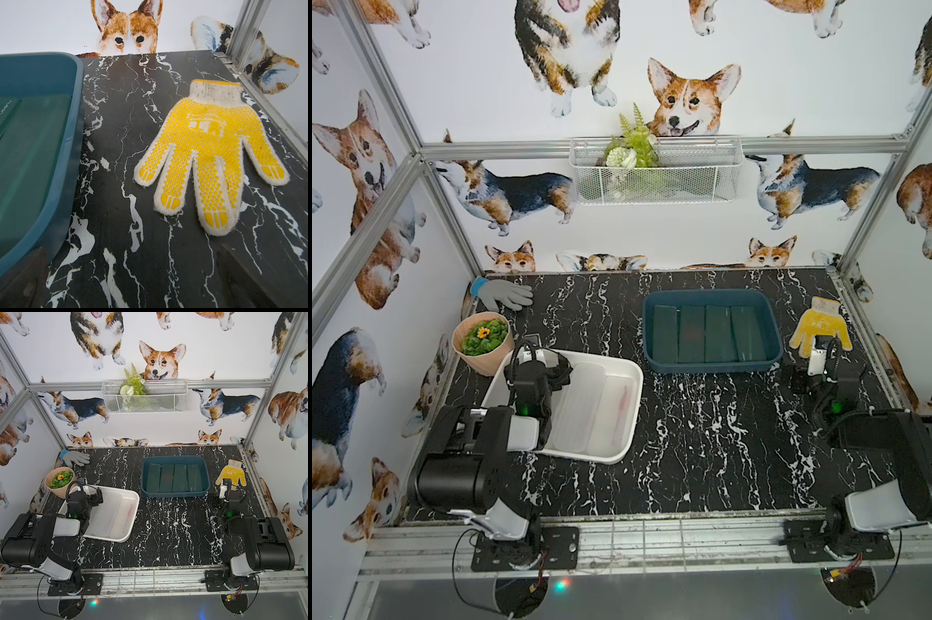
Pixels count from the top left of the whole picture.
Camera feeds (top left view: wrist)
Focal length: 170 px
Measured only along the gripper's pointing direction, how far away from the fingertips is the yellow glove at (210, 149)?
a: 13 centimetres
b: 22 centimetres
a

Does reaching the yellow glove at (210, 149) mean moving the hand left or right?
a: left
b: right
b

